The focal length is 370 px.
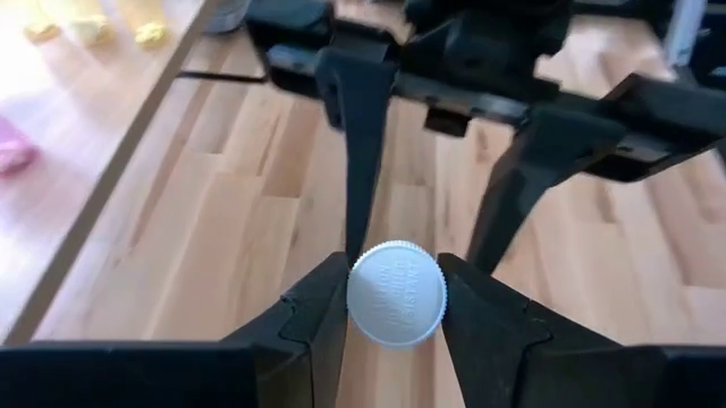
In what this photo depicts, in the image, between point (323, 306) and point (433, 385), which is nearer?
point (323, 306)

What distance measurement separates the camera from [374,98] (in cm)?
13.6

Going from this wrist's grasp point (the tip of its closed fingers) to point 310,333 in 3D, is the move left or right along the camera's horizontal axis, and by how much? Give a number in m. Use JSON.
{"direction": "left", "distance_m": 0.019}

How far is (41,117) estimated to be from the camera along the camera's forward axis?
205mm

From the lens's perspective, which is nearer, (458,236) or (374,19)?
(458,236)

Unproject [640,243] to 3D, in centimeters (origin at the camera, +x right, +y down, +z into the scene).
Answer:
(26.2, 3.5, 34.7)

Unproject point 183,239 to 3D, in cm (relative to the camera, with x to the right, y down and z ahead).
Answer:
(-16.4, 3.0, 32.9)

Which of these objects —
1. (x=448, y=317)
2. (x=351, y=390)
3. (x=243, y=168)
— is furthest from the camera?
(x=243, y=168)

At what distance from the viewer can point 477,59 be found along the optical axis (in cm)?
14.0

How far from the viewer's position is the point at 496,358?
70 millimetres

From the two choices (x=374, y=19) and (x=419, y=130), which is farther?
(x=374, y=19)

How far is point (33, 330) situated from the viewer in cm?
15.5

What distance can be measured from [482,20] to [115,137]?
0.19m

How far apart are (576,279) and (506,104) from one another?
24.0 centimetres

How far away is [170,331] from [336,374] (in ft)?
0.85

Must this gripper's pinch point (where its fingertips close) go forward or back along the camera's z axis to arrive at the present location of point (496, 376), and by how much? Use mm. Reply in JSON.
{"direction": "back", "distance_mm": 39}

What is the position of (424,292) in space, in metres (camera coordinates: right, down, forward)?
(0.015, 0.022, 0.093)

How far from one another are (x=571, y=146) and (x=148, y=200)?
357mm

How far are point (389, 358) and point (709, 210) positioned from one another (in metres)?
0.36

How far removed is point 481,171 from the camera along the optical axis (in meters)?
0.38

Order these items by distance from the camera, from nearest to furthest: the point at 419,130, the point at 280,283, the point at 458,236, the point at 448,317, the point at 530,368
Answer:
the point at 530,368 → the point at 448,317 → the point at 280,283 → the point at 458,236 → the point at 419,130

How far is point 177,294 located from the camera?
0.30 metres

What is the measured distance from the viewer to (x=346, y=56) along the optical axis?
0.14 m

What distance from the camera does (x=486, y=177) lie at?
0.38 meters

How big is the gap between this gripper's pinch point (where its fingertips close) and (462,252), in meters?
0.24

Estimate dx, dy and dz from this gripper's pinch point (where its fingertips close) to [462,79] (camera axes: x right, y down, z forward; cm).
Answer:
(3.0, -7.1, 4.1)

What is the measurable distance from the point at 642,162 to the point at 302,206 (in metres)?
0.27
